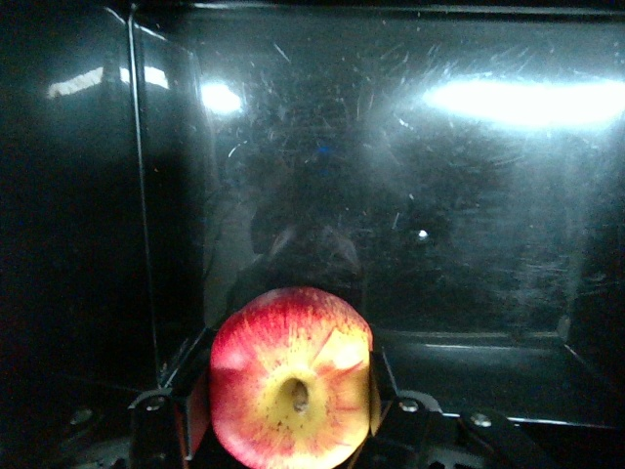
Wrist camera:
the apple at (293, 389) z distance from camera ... 14.2 centimeters.
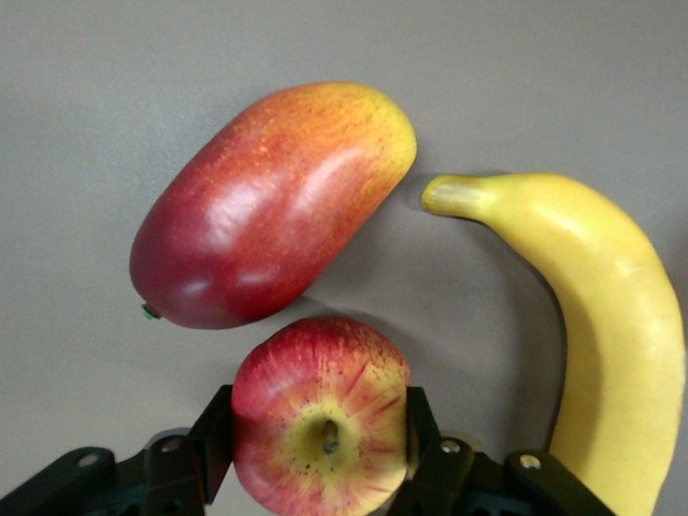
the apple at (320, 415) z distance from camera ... 13.7 centimeters.
